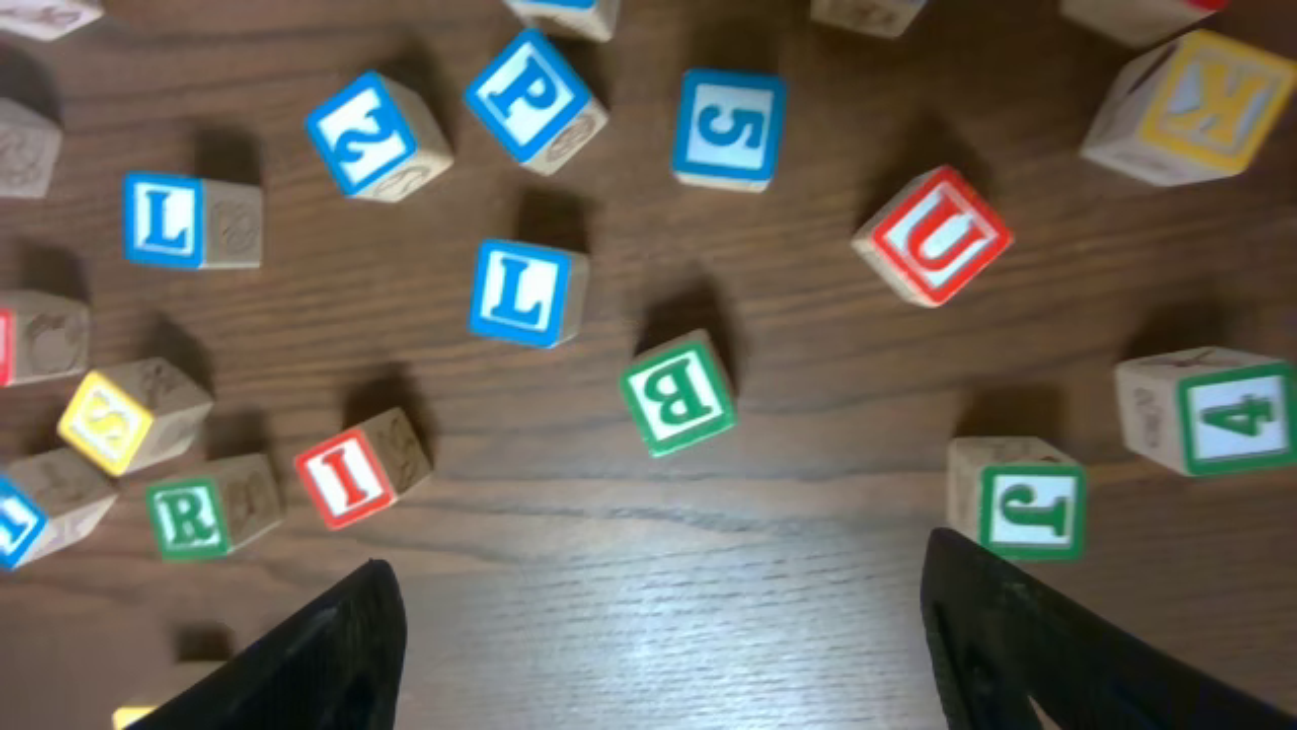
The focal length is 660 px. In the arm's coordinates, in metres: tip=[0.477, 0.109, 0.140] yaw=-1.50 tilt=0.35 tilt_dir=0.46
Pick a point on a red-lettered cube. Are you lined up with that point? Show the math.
Red-lettered cube: pixel (935, 236)
Spot straight below the gripper: (694, 435)
Gap right in the image: about 0.070 m
Gap up in the image: about 0.061 m
Image right, in the arm's axes = (cos(yaw), sin(yaw)) = (cos(-1.50), sin(-1.50)) = (0.071, -0.997)
Image up, in the arm's axes = (-sin(yaw), cos(yaw)) = (0.997, 0.071)
Move = gap right * image right + gap up * image up = 0.070 * (0.071, -0.997) + 0.061 * (0.997, 0.071) = (0.066, -0.065) m
Goal = tip + move = (0.477, 0.109) + (0.066, -0.065) = (0.543, 0.044) m
Length of the move = sqrt(0.066^2 + (-0.065)^2) = 0.093 m
Lined up (within 0.02 m)? 0.093 >= 0.02, so no
